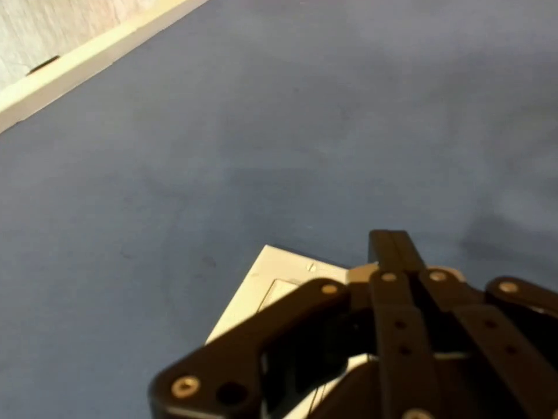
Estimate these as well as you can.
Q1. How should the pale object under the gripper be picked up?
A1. Grip it gently by an edge and lift it slowly, keeping it level.

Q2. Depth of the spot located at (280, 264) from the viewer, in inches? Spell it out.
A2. eleven inches

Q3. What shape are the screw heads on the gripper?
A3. Round

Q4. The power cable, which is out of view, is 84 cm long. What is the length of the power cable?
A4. 84 cm

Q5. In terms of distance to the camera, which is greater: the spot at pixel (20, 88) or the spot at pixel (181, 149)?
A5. the spot at pixel (20, 88)

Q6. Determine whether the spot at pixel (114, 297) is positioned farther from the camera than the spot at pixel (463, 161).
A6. no

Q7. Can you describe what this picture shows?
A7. A dark gripper with visible screws reaches over a pale, straight-edged object on a blue surface, with a light-coloured border in the upper left corner.

